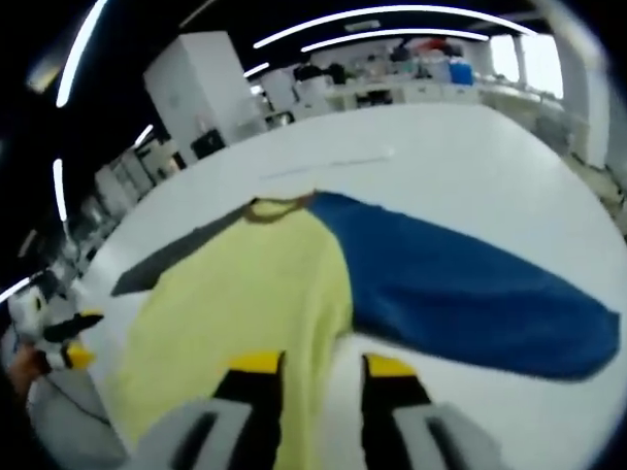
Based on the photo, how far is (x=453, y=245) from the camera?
0.180m

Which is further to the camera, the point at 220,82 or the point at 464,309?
the point at 220,82

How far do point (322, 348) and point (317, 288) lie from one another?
5.7 cm

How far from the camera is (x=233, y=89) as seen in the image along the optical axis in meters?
2.389

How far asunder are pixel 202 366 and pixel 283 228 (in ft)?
0.647

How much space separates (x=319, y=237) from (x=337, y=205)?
0.216 feet

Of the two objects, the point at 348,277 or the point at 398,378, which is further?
the point at 348,277

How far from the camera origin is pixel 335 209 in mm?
279

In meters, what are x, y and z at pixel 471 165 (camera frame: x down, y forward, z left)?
(-0.122, 0.277, -0.260)

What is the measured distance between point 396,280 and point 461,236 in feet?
0.293

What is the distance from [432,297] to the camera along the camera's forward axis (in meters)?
0.151

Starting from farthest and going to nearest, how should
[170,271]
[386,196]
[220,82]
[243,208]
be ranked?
[220,82] → [243,208] → [170,271] → [386,196]

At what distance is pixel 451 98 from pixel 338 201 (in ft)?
7.189

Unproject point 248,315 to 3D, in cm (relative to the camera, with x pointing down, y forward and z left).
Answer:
(7.9, 19.6, 6.5)

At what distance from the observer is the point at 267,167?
53.7cm

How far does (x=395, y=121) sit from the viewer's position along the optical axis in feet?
1.826

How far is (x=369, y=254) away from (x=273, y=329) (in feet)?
0.377

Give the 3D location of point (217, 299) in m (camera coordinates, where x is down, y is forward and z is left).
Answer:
(0.073, 0.227, 0.113)

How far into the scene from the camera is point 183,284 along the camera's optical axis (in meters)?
0.270

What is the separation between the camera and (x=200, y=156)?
7.727 feet

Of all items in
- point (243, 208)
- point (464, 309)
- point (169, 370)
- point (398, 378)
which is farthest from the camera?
point (243, 208)

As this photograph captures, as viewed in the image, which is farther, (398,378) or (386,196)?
(386,196)

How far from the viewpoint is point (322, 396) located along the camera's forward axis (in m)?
0.123
